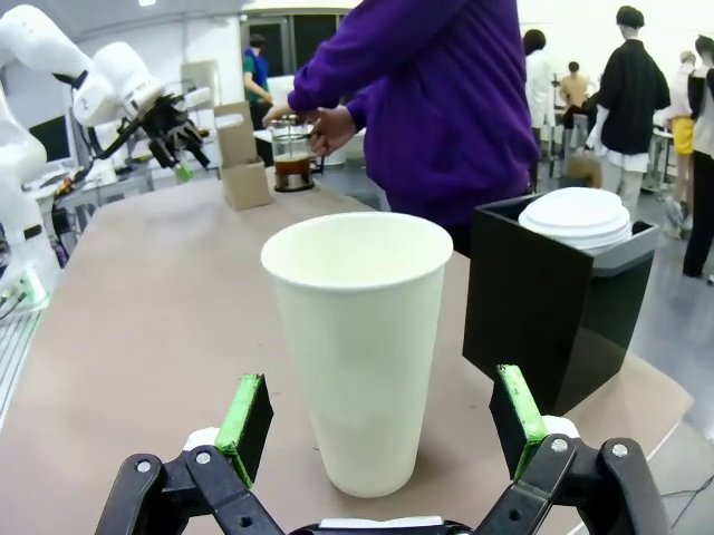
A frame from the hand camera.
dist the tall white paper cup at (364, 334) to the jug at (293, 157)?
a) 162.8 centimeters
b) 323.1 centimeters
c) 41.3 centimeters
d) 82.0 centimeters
d)

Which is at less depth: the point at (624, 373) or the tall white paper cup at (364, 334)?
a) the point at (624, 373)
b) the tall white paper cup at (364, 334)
b)

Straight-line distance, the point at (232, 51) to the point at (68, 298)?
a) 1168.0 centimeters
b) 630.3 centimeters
b)

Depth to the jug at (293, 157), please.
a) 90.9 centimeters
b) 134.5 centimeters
a)

